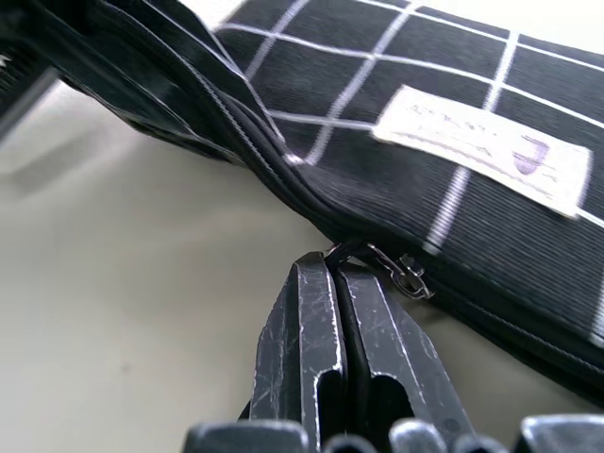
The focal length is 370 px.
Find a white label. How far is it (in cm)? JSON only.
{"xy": [545, 169], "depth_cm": 9.5}
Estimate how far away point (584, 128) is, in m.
0.104
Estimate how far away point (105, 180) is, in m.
0.125
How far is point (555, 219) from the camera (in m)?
0.087
